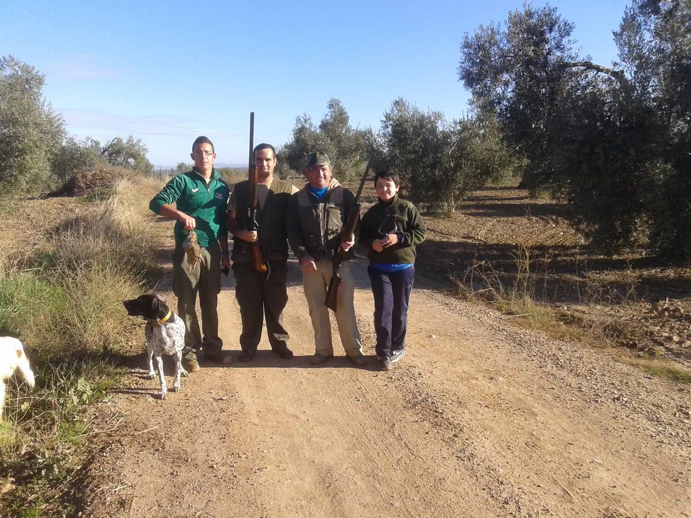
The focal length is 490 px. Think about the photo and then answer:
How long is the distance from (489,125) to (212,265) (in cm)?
1328

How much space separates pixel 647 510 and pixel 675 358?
2960mm

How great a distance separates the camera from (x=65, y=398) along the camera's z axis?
4020mm

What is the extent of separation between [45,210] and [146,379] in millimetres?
12624

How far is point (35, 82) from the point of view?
14594 mm

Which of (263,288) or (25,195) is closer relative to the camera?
(263,288)

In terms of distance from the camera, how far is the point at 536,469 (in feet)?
10.4

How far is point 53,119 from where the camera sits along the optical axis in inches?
564

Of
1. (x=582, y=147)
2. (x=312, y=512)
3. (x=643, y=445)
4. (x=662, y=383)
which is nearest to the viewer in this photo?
(x=312, y=512)

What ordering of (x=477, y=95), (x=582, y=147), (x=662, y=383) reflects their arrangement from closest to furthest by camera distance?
(x=662, y=383), (x=582, y=147), (x=477, y=95)

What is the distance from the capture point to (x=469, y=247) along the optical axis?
12234 mm

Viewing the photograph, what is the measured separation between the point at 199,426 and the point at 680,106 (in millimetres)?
8719

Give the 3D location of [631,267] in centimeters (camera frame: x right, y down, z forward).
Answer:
(553, 17, 941)

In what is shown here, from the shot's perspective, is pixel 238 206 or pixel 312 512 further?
pixel 238 206

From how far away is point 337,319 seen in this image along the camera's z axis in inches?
185

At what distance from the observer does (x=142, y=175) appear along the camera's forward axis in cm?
2966

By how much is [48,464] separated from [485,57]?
1259 centimetres

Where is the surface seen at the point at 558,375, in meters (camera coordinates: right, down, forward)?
(2.01, 1.10, 4.61)

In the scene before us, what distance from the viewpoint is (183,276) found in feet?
14.7

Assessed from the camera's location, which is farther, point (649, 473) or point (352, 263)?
point (352, 263)

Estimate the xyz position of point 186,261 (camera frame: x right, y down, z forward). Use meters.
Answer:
(-1.44, 0.02, 4.44)

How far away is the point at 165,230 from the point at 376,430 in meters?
12.3

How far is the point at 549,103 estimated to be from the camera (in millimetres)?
11219
